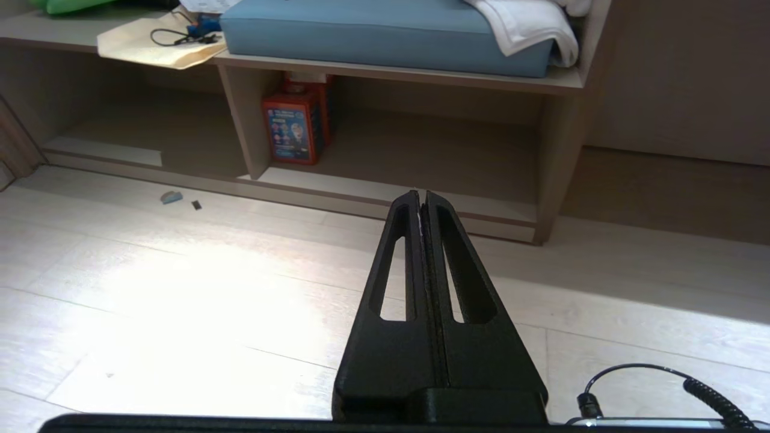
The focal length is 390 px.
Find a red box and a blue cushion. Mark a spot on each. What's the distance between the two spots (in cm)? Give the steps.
Red box: at (290, 109), depth ≈ 107.7 cm
Blue cushion: at (410, 33), depth ≈ 79.1 cm
Difference in the image plane ≈ 32.1 cm
Depth difference = 107.7 - 79.1 = 28.6 cm
Straight-line distance = √(difference in the image plane² + depth difference²) = √(32.1² + 28.6²) = 43.0 cm
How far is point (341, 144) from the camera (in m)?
1.259
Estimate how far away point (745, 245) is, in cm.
101.7
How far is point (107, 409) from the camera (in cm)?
71.2
